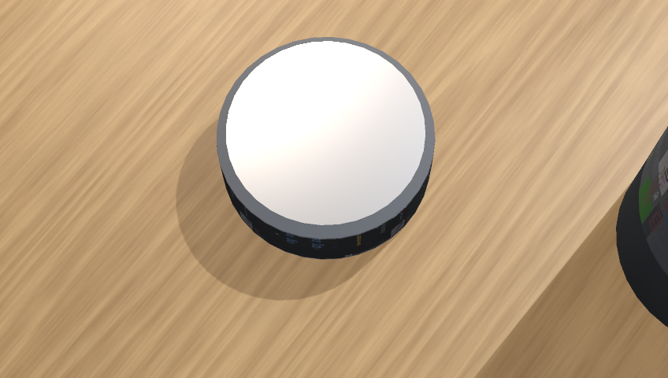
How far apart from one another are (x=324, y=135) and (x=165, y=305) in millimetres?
93

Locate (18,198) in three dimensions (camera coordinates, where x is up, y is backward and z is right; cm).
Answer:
(-0.4, -49.4, -12.9)

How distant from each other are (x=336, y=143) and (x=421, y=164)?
33 millimetres

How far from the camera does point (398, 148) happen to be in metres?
0.463

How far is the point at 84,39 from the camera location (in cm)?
51.9

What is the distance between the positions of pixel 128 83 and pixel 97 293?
0.302 ft

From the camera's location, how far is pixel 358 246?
47.0 centimetres

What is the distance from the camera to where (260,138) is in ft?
1.523

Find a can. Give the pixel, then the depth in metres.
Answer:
(325, 147), 0.463 metres

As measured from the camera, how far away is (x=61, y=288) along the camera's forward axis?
18.91 inches

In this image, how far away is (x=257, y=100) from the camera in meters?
0.470

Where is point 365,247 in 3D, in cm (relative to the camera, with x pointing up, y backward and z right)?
(-2.3, -47.5, 1.3)

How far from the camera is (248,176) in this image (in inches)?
18.07

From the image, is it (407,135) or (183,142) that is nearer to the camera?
(407,135)

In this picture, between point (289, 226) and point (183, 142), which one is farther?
point (183, 142)

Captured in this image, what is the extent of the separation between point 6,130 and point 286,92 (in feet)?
0.405

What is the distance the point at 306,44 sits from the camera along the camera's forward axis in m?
0.478
